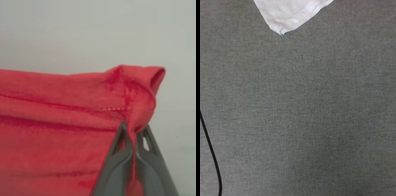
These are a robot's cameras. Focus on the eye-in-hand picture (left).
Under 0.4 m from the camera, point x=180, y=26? yes
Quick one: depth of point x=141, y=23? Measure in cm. 23.0 cm
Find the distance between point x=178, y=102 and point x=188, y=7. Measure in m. 0.126 m
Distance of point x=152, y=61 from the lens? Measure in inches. 9.8 in
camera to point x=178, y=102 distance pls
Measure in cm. 27.4 cm
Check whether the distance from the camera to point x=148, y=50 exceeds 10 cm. yes
